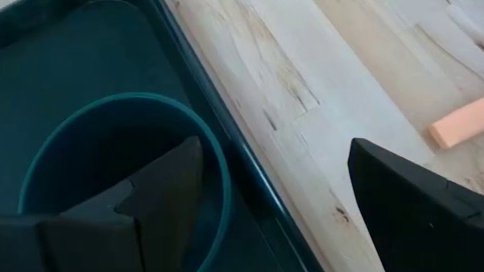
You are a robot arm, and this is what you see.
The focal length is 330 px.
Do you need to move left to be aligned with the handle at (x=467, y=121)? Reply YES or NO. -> NO
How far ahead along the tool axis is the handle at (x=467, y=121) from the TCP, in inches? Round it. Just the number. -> 4
